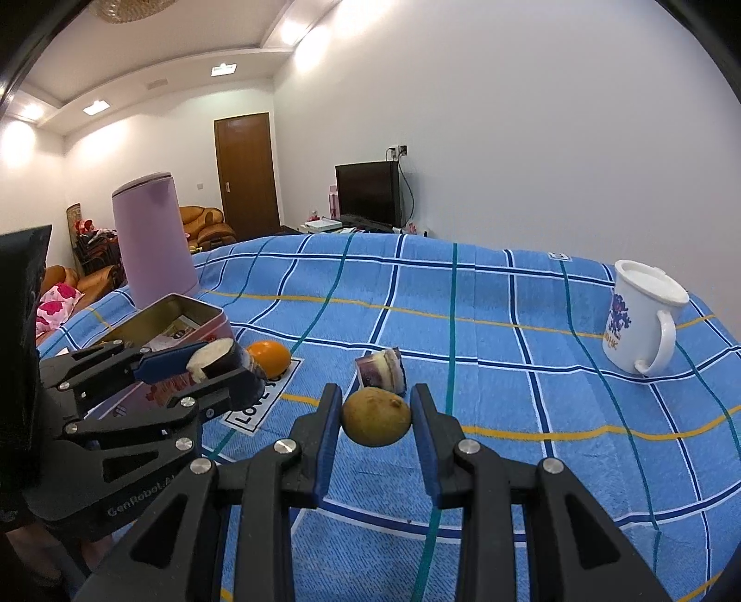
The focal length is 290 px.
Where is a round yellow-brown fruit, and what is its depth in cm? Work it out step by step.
Position in the image: (376, 417)
Edge pixels: (342, 407), (408, 429)
Size in pixels = √((408 − 342)² + (429 − 407)²) = 70 px
Actual size ≈ 2.8 cm
Distance = focal length × actual size / size in pixels = 290 × 2.8 / 70 = 11.6 cm
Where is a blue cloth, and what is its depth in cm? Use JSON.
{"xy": [536, 389], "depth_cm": 20.7}
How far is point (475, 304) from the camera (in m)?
0.332
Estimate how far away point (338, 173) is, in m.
2.093
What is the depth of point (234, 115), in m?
3.113
